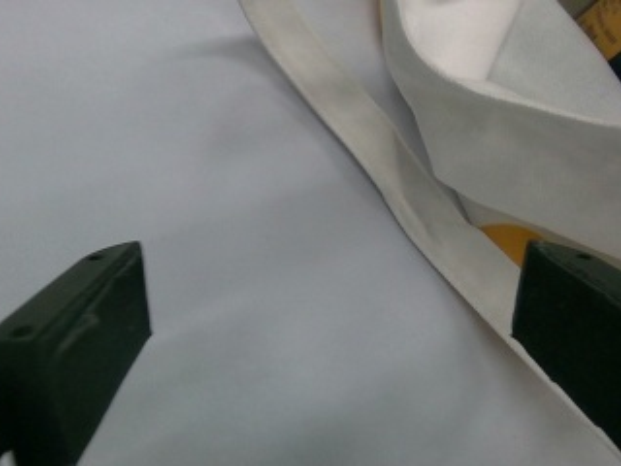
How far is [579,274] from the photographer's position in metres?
0.08

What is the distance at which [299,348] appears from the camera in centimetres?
16.0

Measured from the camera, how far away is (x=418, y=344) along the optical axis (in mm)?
173

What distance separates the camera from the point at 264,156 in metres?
0.18

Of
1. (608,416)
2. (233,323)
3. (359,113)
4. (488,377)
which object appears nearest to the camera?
(608,416)

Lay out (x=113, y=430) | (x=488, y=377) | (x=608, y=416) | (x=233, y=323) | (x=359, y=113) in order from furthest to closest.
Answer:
(x=359, y=113) → (x=488, y=377) → (x=233, y=323) → (x=113, y=430) → (x=608, y=416)

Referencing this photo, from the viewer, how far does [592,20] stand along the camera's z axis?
0.17 m

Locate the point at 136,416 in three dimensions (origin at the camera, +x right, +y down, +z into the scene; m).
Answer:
(-0.058, 0.061, 0.136)

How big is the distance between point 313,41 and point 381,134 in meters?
0.06

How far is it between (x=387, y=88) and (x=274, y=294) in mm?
125

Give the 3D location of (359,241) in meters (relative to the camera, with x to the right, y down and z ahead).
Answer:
(0.021, 0.004, 0.183)

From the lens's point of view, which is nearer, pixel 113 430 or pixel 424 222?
pixel 113 430

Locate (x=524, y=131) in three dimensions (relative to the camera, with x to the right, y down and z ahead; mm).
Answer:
(61, -29, 123)

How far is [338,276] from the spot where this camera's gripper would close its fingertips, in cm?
6.3

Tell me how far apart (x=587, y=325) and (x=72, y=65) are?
20.1cm

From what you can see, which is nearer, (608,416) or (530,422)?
(608,416)

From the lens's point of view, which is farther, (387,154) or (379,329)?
(387,154)

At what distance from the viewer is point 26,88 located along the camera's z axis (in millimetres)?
165

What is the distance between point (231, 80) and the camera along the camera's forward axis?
195 mm

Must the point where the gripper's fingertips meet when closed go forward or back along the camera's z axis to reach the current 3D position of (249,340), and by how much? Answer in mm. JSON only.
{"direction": "forward", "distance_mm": 42}

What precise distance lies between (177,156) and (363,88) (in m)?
0.10

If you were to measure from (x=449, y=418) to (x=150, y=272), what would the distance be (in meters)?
0.13

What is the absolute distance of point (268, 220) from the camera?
175mm

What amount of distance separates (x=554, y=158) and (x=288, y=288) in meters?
0.10

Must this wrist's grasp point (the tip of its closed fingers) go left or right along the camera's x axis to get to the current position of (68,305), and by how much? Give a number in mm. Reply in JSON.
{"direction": "left", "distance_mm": 42}

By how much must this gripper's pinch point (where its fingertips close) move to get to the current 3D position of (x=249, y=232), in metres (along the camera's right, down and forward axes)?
(-0.029, -0.007, 0.058)

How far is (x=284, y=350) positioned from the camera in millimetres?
158
